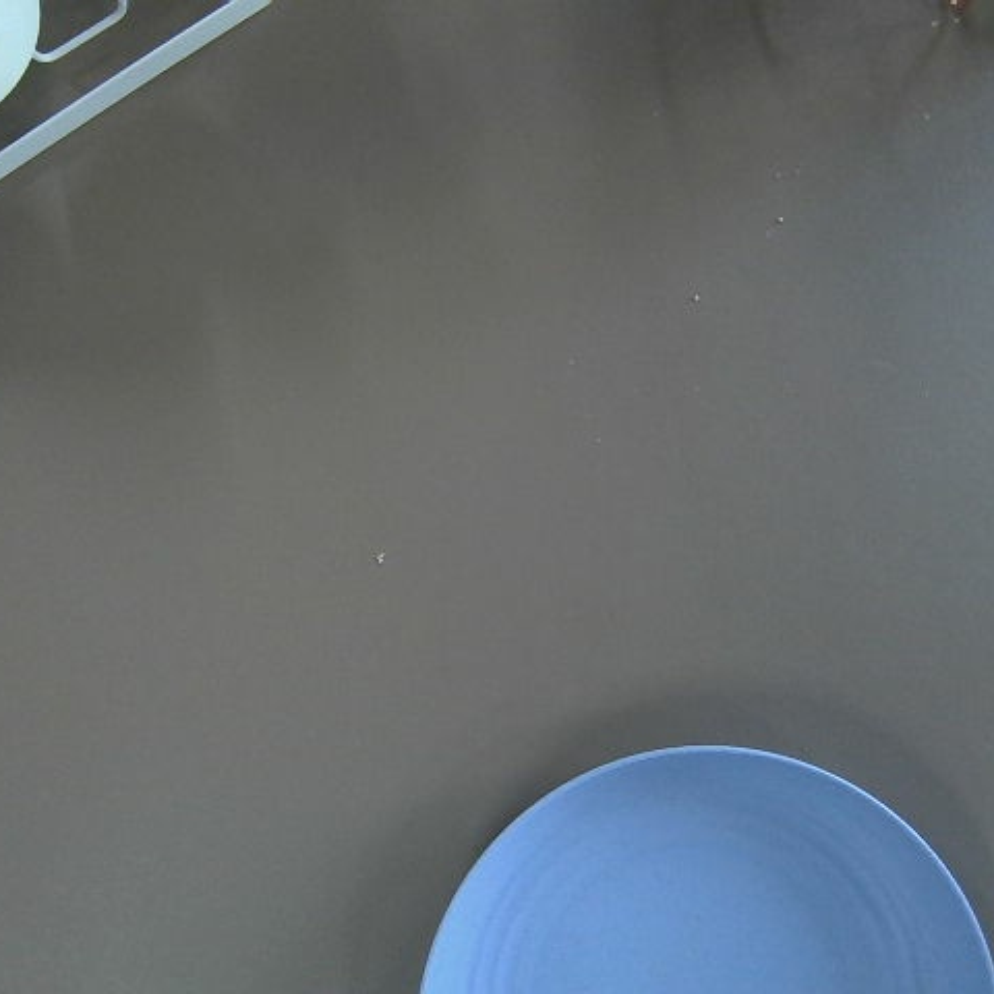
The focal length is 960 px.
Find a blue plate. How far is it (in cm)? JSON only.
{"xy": [717, 881], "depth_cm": 39.1}
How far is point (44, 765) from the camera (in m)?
0.398
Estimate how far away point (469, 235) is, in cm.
40.8
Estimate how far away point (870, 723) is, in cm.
39.8
